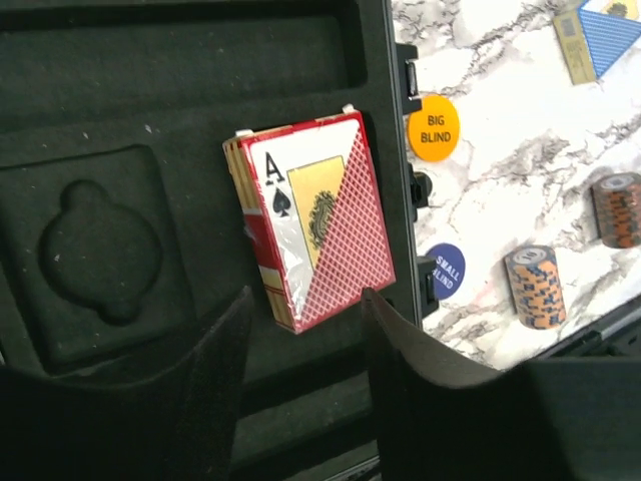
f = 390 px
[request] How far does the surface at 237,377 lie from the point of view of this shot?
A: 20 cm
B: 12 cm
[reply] B
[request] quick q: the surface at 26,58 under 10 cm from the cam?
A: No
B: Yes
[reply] A
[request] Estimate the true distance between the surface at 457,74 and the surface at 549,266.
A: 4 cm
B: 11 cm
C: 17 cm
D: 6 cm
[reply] C
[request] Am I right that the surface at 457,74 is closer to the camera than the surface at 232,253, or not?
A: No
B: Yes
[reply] A
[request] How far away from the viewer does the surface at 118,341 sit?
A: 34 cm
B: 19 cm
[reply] B
